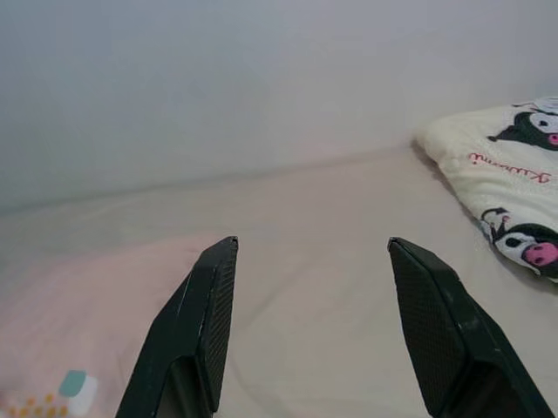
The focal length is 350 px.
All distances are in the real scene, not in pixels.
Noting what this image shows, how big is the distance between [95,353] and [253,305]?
255 millimetres

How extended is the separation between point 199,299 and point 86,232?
2.825ft

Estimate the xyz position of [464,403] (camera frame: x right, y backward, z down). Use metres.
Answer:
(0.038, -0.072, 0.041)

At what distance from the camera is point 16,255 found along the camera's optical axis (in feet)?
2.64

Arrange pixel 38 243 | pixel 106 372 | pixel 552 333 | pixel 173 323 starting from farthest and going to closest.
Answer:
pixel 38 243 > pixel 552 333 > pixel 106 372 > pixel 173 323

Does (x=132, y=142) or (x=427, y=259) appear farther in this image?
(x=132, y=142)

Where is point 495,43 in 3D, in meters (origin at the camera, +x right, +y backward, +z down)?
(0.507, -0.813, -0.374)

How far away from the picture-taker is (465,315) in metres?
0.07

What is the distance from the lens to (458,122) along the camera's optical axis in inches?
32.88

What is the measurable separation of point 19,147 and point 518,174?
3.680ft

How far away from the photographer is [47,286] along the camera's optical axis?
1.542 ft

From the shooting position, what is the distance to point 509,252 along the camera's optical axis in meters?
0.57

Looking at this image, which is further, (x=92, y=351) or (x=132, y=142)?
(x=132, y=142)

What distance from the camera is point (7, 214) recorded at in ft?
3.07

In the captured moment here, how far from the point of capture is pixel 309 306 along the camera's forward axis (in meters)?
0.57

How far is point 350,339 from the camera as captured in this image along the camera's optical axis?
0.51 meters

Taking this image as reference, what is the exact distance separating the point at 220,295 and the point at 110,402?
0.35 meters

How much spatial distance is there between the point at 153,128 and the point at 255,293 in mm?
498

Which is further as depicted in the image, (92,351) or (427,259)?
(92,351)

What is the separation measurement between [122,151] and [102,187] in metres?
0.13

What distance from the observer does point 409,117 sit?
88.6 centimetres

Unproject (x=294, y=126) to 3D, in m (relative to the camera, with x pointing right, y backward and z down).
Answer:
(0.039, -0.873, -0.193)

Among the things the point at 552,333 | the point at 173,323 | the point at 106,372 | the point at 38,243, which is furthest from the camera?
the point at 38,243
